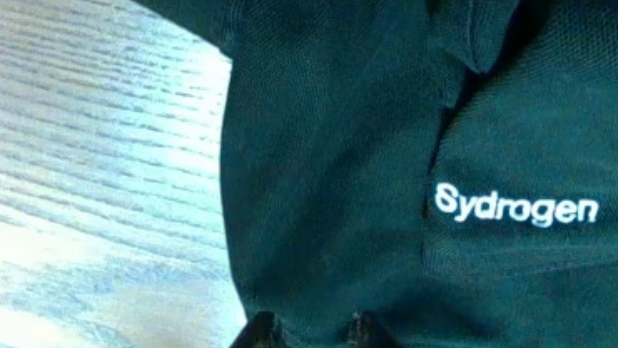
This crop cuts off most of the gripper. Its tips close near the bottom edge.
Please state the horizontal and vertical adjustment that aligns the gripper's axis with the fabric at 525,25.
Right 49 mm / up 42 mm
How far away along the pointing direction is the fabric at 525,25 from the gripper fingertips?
About 53 mm
